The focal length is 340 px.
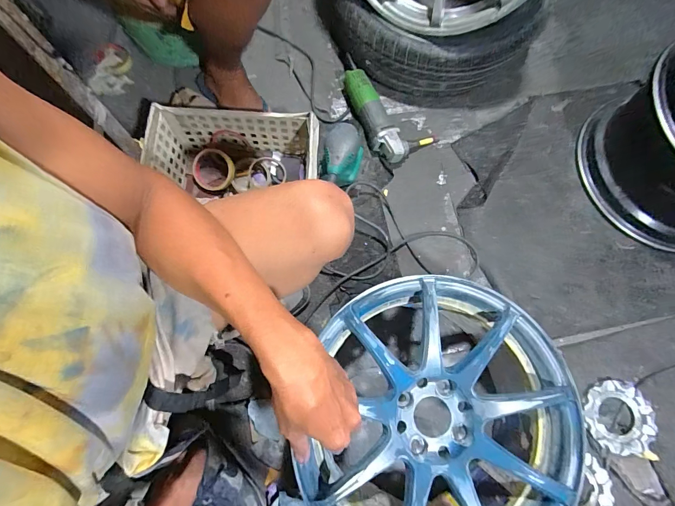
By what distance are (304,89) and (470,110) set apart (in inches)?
17.66

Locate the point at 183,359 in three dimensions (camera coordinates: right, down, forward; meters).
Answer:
(-0.209, 0.144, 0.458)

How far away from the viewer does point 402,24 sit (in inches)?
29.35

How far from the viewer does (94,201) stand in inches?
10.17

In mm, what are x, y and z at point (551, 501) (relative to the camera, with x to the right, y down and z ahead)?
(312, 362, 492)

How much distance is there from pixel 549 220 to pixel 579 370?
341 mm

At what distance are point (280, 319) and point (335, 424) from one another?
0.106 meters

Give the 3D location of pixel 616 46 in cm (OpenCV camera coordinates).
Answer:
(79.0, -58.4, 95.6)

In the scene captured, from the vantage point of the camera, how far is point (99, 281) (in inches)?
9.65

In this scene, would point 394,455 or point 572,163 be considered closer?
point 394,455

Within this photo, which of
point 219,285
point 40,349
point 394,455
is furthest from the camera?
point 394,455

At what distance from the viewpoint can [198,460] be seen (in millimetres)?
580

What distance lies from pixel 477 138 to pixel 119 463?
929mm

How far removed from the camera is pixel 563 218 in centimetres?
81.1

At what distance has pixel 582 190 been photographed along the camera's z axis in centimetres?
81.8

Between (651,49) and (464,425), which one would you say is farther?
(651,49)

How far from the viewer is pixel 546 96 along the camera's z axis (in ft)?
3.010

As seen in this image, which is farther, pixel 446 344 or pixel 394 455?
pixel 446 344

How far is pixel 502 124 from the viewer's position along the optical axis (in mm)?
866

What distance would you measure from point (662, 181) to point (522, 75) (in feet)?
1.396

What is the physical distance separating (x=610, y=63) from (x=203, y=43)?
42.31 inches

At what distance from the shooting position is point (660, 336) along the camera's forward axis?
729 millimetres

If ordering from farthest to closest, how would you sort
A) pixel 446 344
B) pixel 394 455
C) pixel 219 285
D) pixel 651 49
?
pixel 651 49 > pixel 446 344 > pixel 394 455 > pixel 219 285
